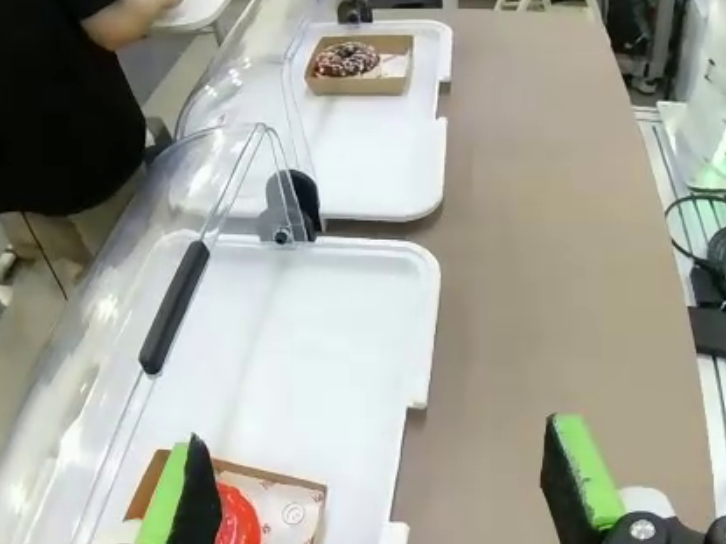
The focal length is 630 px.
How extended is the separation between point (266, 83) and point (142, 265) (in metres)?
0.24

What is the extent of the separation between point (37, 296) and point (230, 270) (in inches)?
60.70

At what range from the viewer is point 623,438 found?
0.48m

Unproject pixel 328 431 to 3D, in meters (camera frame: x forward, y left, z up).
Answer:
(0.502, 0.027, -0.129)

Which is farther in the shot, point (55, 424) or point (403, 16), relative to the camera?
point (403, 16)

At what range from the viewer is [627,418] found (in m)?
0.49

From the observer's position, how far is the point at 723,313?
2.323 feet

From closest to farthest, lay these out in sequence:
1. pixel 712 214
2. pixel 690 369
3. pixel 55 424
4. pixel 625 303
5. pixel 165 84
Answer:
pixel 55 424 < pixel 690 369 < pixel 625 303 < pixel 712 214 < pixel 165 84

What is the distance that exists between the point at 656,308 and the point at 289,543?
397 mm

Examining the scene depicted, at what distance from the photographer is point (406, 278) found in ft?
1.98

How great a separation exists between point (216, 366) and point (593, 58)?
0.72 meters

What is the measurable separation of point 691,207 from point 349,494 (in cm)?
69.6

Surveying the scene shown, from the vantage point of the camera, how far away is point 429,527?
44.9cm

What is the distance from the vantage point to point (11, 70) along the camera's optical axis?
2.343ft

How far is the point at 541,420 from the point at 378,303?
0.18 metres

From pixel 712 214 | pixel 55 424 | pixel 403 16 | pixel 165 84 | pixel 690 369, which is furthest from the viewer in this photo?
pixel 165 84

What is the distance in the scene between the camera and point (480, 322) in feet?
1.89

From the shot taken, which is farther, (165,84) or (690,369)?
(165,84)

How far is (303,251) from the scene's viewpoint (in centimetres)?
62.2

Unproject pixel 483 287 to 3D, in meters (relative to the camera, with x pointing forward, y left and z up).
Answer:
(0.603, -0.117, -0.015)

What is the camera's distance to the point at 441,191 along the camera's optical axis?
0.66 meters

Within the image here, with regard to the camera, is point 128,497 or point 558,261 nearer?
point 128,497

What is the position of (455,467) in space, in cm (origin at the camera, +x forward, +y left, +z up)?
(48.0, -7.4, -15.4)
